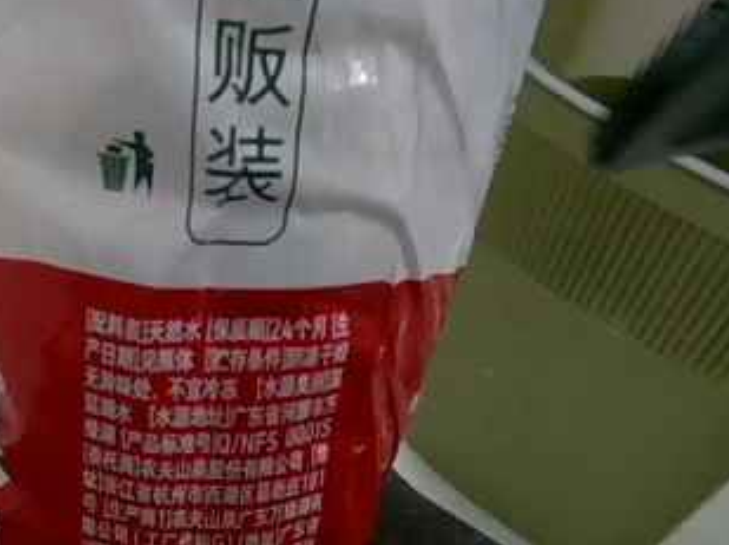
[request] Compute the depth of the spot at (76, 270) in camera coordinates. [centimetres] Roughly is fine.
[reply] 7 centimetres
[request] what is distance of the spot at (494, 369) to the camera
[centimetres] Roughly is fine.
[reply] 53 centimetres
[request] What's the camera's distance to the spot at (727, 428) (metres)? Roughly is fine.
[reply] 0.48 metres
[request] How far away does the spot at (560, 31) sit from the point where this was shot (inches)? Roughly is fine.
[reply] 22 inches
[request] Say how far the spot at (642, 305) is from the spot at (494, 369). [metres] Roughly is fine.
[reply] 0.11 metres
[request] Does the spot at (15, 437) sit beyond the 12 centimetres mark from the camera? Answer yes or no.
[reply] No
